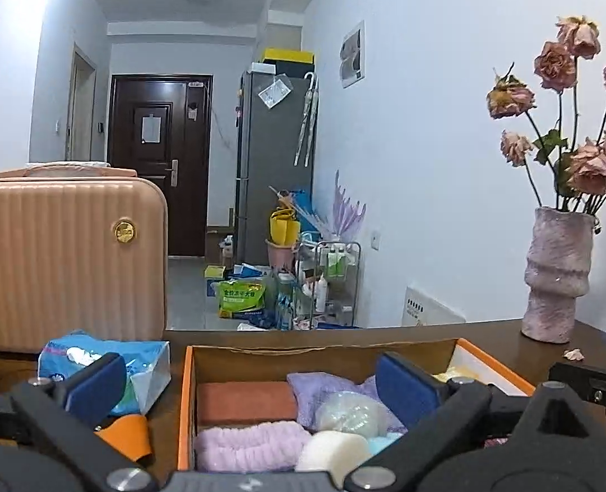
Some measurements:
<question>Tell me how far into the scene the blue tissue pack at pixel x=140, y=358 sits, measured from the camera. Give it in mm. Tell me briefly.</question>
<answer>It's roughly 400 mm from the lens.</answer>
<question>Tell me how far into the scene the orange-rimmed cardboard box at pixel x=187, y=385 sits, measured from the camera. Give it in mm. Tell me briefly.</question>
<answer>It's roughly 329 mm from the lens.</answer>
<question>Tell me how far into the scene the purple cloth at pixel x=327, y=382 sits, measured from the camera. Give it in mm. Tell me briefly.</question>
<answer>It's roughly 414 mm from the lens.</answer>
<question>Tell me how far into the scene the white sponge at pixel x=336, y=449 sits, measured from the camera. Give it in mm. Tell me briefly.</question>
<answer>It's roughly 280 mm from the lens.</answer>
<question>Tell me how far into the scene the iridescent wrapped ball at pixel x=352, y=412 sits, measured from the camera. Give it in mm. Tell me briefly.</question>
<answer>It's roughly 333 mm from the lens.</answer>
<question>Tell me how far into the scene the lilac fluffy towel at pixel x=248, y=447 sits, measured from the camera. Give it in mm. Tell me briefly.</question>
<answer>It's roughly 306 mm from the lens.</answer>
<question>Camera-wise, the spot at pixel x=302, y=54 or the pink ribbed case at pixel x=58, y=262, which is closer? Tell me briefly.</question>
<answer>The pink ribbed case at pixel x=58, y=262.</answer>
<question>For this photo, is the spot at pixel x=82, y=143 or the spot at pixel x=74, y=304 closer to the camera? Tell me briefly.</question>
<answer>The closer one is the spot at pixel x=74, y=304.</answer>
